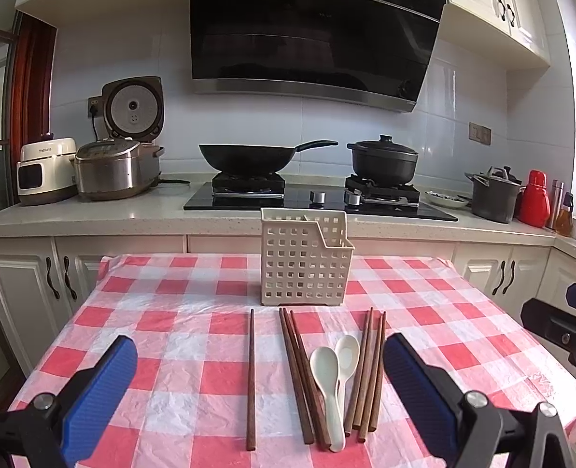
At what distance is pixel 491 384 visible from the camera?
30.3 cm

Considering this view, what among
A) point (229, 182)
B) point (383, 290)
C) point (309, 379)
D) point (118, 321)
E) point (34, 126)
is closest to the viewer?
point (309, 379)

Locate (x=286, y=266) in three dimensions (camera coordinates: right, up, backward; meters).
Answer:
(-0.002, -0.051, -0.466)

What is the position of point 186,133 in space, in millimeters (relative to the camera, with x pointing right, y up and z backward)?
(-409, 421, -1132)

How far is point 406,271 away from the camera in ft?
2.183

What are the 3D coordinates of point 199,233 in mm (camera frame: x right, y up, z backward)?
(-199, 3, -651)

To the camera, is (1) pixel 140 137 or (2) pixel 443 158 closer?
(1) pixel 140 137

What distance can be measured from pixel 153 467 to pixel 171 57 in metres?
1.315

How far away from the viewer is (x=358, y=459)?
0.219m

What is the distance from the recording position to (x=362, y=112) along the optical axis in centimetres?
120.9

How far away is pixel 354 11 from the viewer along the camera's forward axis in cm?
82.3

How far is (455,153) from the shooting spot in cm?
132.6

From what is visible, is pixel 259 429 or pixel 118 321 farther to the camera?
pixel 118 321

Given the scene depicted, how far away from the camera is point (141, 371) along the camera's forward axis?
306 mm

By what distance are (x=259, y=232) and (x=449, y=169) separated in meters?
1.170

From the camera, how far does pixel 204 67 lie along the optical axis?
3.084 ft

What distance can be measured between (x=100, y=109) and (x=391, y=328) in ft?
4.313

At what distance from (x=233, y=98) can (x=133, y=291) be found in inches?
36.12

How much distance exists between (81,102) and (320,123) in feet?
3.514

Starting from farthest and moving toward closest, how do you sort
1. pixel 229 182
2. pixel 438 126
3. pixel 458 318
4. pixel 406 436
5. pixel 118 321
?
pixel 438 126 → pixel 229 182 → pixel 458 318 → pixel 118 321 → pixel 406 436

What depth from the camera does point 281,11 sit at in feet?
2.672

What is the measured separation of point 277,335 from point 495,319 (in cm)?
43.0

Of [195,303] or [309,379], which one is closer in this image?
[309,379]
